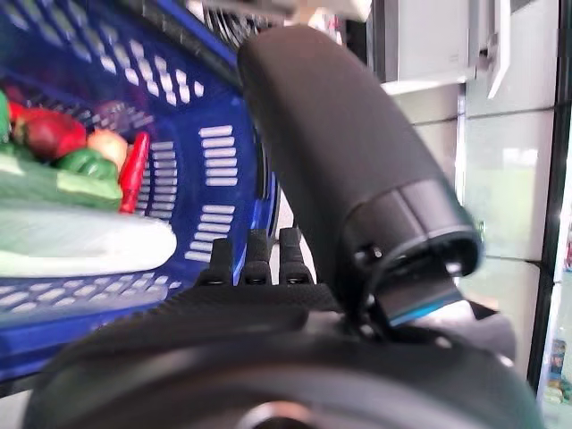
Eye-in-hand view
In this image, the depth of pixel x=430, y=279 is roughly 2.1 inches.
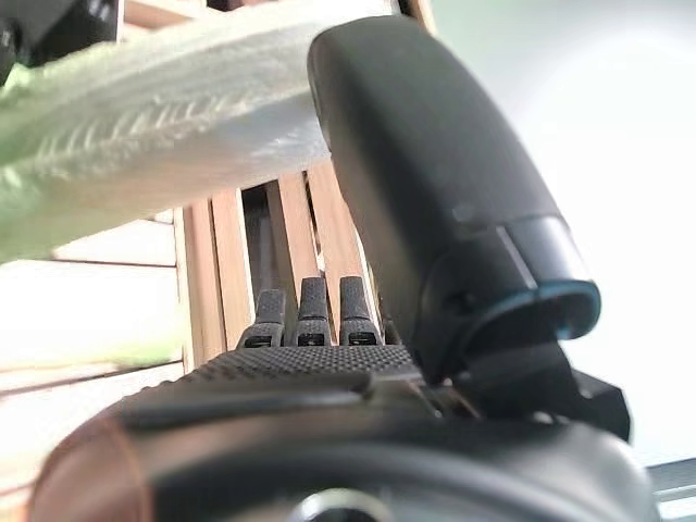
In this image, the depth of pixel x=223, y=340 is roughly 19.9 inches.
